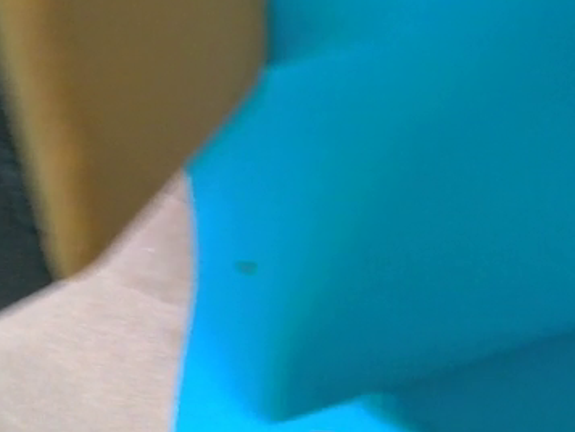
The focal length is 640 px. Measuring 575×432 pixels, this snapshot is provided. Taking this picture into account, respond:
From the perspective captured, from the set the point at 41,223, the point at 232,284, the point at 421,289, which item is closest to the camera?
the point at 41,223

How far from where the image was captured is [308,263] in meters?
0.098

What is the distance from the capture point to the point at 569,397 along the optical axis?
82 mm

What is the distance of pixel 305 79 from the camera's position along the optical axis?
0.087m

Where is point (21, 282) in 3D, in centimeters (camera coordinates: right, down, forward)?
(-2.9, 0.7, 6.6)

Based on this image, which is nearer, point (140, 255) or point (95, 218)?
point (95, 218)

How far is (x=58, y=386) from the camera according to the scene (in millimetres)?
160

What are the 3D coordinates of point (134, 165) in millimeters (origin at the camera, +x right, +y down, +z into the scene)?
(-17, -5, 68)

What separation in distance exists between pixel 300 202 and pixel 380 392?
3.3 cm

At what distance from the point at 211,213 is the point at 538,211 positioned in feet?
0.169

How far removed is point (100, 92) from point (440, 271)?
0.164ft

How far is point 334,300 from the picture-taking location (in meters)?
0.098

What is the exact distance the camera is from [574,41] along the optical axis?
0.067 metres

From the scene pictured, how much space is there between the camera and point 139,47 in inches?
2.48

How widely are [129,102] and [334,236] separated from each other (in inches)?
1.57

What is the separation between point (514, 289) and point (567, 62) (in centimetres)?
2.8

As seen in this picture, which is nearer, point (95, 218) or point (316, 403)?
point (95, 218)

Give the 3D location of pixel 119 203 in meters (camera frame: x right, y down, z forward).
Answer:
(-0.018, -0.001, 0.068)

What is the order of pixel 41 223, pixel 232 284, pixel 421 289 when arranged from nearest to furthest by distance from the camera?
pixel 41 223
pixel 421 289
pixel 232 284

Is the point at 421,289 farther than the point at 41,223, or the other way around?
the point at 421,289

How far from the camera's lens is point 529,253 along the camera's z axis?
3.08 inches

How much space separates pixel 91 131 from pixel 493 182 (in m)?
0.047

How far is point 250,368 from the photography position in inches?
4.49
